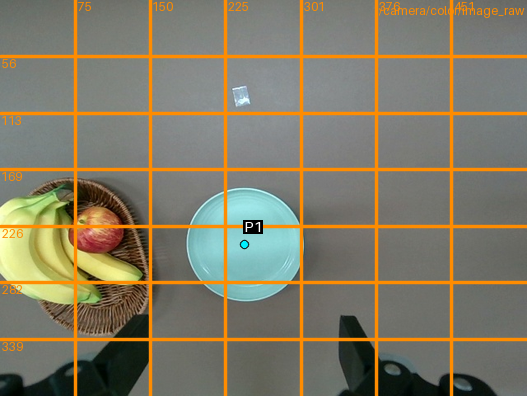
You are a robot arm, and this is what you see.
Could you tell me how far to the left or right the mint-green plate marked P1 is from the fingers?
Left by 2.7 cm
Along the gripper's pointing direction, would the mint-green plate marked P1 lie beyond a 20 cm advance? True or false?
True
